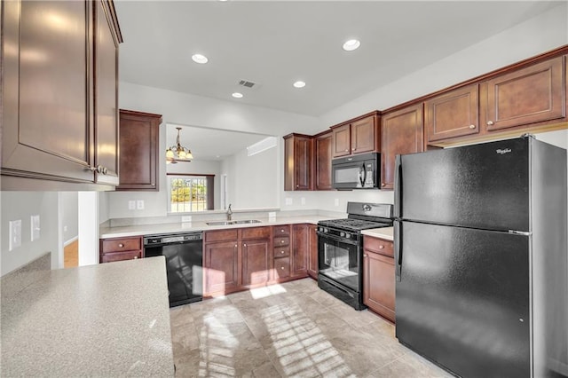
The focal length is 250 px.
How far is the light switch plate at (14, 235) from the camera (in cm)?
112.8
